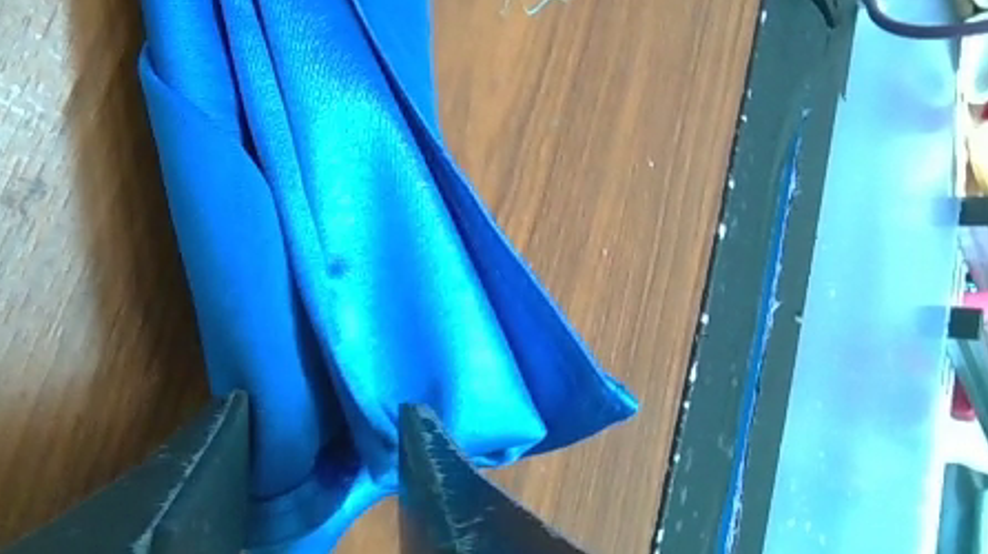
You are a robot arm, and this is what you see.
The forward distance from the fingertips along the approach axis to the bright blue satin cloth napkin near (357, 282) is three centimetres.
